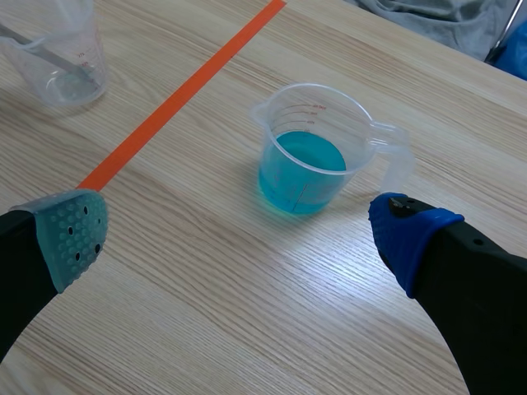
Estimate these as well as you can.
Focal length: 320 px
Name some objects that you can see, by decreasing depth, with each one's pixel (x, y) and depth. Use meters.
1. gray cloth: [472, 27]; 0.688 m
2. orange tape strip: [113, 164]; 0.311 m
3. clear plastic measuring cup: [317, 137]; 0.309 m
4. clear plastic measuring cup: [55, 45]; 0.271 m
5. gray stirring stick: [44, 53]; 0.270 m
6. blue plastic object: [403, 242]; 0.095 m
7. blue plastic object: [72, 226]; 0.092 m

